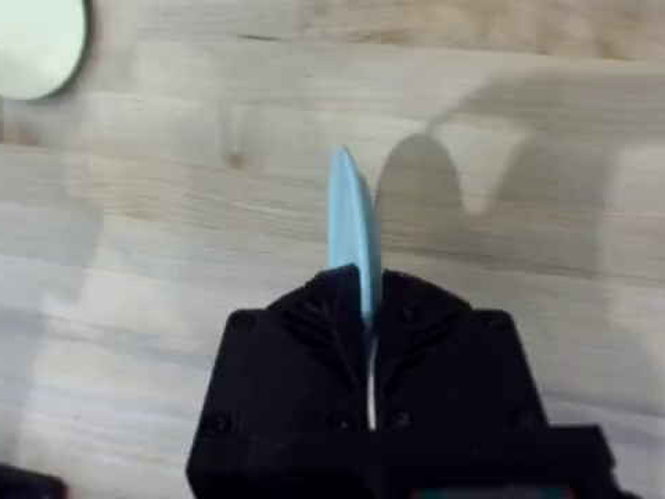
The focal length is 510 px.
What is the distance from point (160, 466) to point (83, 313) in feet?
0.469

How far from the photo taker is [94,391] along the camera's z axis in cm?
44.2

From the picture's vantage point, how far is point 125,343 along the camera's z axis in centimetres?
42.5

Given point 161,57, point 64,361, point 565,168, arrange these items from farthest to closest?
point 64,361, point 161,57, point 565,168

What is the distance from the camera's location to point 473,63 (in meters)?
0.314

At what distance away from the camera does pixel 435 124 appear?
1.074 feet

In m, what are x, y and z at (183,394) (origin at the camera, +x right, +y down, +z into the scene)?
(-0.120, 0.117, 0.420)

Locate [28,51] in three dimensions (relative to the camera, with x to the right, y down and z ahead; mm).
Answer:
(-225, -147, 388)

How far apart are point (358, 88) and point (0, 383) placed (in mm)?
403

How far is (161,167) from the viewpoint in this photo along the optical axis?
0.385 m

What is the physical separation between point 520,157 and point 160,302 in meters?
0.289

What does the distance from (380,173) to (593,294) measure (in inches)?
6.39

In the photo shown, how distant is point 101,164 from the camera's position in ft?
1.304

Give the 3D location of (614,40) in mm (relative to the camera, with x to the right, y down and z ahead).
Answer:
(168, -125, 290)

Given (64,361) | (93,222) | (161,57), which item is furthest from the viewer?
(64,361)

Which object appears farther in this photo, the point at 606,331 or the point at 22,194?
the point at 22,194

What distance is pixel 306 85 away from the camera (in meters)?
0.344

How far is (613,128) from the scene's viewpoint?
301mm

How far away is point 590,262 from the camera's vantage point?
32.0 centimetres

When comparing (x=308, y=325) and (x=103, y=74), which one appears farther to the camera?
(x=103, y=74)

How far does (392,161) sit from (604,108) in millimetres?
135

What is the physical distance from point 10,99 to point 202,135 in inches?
6.41

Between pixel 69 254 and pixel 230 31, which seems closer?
pixel 230 31
